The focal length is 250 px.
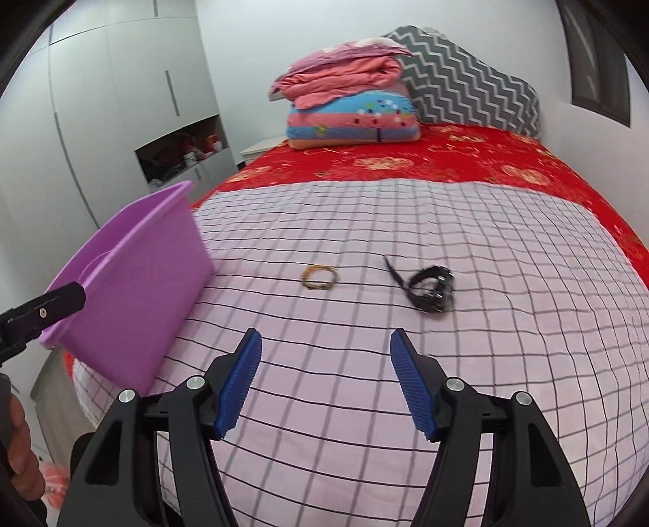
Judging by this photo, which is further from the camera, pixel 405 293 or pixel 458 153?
pixel 458 153

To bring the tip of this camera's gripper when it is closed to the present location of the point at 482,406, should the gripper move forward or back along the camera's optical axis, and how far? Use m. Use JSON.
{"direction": "back", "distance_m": 0.070}

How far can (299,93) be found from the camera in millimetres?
945

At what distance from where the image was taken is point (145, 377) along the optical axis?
0.911 ft

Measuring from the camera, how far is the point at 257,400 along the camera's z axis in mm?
265

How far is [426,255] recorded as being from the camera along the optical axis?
16.18 inches

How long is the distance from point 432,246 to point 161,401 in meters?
0.454

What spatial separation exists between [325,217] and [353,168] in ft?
1.232

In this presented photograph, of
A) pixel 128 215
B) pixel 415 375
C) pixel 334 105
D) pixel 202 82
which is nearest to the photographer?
pixel 415 375

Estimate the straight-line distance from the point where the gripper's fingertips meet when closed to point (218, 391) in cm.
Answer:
6.9

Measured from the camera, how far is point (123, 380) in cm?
23.7

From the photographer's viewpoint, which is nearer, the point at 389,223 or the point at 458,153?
the point at 389,223

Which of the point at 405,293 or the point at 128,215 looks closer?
the point at 405,293

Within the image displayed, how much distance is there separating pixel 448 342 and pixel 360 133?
1018 mm

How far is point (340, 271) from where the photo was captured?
1.350ft

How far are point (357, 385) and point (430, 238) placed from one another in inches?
12.43

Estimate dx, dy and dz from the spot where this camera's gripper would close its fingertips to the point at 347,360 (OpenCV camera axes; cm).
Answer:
(2.5, 6.6, 16.0)

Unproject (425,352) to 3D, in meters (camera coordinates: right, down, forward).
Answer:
(0.122, 0.093, 0.278)

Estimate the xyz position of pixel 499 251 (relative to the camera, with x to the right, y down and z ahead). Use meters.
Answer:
(0.323, -0.046, 0.381)

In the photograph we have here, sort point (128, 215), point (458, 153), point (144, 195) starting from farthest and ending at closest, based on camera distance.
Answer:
point (144, 195)
point (458, 153)
point (128, 215)

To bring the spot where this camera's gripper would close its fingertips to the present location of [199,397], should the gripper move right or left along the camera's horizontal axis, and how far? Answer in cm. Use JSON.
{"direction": "left", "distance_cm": 4.1}

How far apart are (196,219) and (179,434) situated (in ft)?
2.600

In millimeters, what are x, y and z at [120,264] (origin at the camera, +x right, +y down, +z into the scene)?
(-260, -15, 236)

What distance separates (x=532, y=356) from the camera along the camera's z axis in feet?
0.744

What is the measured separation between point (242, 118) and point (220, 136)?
0.320 meters

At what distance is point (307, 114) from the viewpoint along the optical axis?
981mm

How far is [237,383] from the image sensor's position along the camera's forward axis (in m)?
0.079
